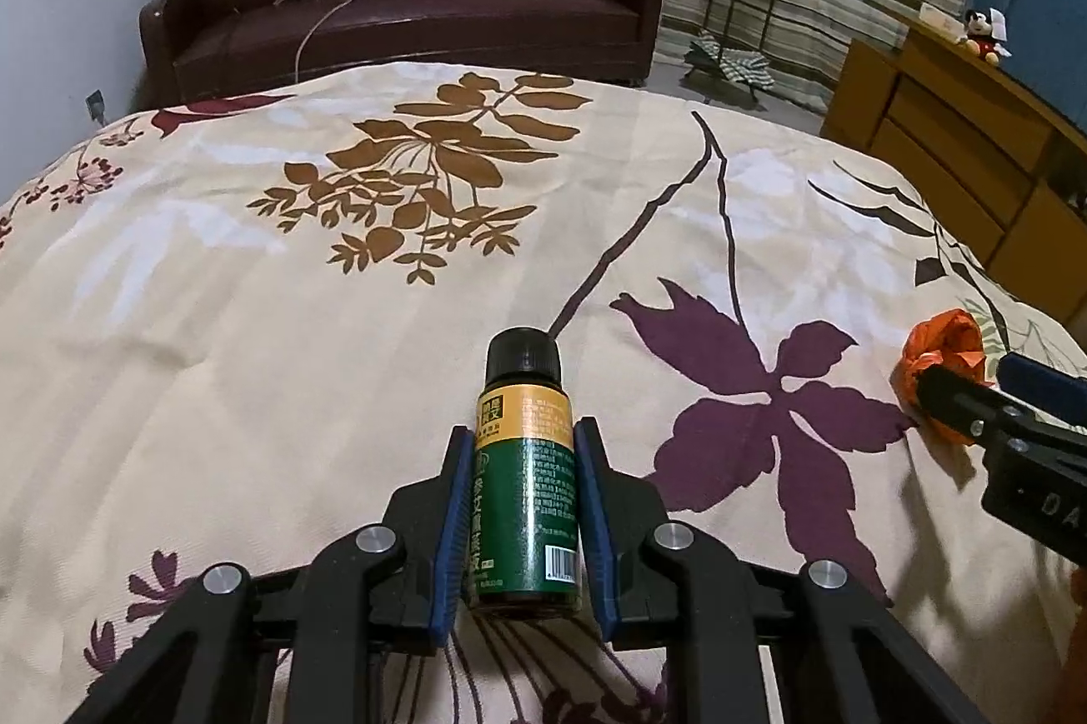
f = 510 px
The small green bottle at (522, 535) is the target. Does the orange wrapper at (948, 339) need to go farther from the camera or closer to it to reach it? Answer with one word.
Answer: closer
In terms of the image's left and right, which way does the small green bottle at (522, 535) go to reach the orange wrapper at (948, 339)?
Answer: right
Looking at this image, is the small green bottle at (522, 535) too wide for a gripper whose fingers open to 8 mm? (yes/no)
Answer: yes
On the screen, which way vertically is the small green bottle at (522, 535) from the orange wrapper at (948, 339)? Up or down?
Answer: down
